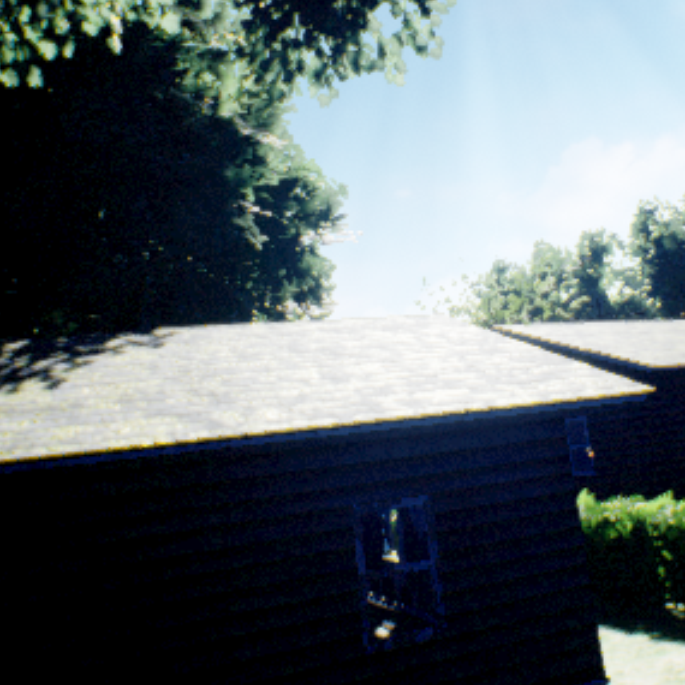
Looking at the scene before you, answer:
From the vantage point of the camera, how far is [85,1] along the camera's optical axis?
11.7m

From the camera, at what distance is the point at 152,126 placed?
23.0 m

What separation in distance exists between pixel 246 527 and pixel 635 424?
1368 cm

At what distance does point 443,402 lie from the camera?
9.23 m

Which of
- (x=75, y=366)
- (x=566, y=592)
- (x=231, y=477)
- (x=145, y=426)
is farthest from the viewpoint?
(x=75, y=366)

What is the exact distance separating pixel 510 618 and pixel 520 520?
3.77ft

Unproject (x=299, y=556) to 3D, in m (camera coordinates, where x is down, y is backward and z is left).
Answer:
(2.38, -9.54, 0.43)

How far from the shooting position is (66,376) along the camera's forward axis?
10982mm

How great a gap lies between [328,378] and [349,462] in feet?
4.07

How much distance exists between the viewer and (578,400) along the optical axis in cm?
937

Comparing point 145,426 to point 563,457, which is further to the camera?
point 563,457

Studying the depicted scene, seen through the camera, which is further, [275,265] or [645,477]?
[275,265]

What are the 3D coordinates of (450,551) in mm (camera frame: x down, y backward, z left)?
(2521, -10004, -1392)

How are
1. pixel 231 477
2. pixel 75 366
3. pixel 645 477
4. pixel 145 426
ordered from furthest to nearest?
1. pixel 645 477
2. pixel 75 366
3. pixel 231 477
4. pixel 145 426

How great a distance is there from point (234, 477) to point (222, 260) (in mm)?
22601

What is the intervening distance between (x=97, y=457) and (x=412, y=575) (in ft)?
32.6

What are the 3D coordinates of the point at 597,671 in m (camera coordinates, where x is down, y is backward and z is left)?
(4.10, -10.25, -3.28)

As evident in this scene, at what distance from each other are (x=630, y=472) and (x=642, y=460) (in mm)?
570

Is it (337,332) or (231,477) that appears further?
(337,332)

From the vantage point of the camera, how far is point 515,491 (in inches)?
407

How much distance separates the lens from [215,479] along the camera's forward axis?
943 cm

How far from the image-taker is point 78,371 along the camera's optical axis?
11.3 metres

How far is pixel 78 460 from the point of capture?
26.0 ft
